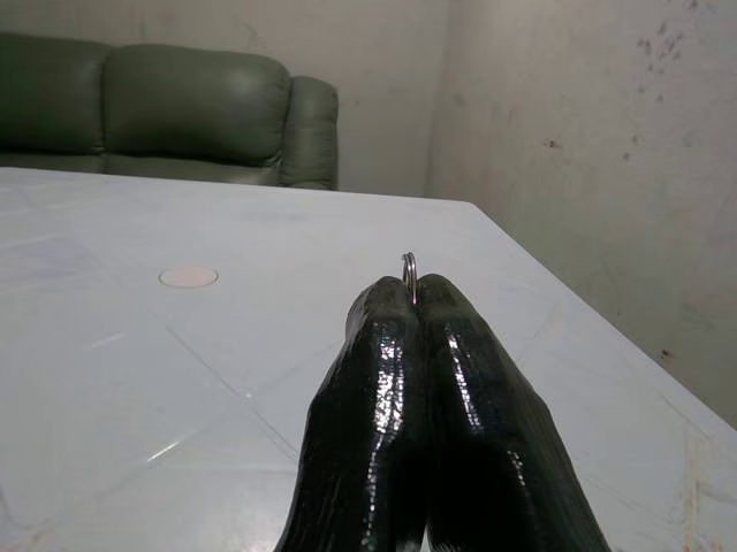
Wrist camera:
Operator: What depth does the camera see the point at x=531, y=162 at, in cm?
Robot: Along the camera's viewing axis, the point at x=531, y=162 is 91.6 cm out.
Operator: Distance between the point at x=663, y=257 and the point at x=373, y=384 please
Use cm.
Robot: The estimated distance from the point at x=373, y=384 to the point at x=663, y=257 is 60.4 cm.
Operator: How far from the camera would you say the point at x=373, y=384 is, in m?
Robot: From the lens, the point at x=373, y=384 is about 0.064 m away.
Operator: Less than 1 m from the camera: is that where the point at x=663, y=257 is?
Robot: Yes
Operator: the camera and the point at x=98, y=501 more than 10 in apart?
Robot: No
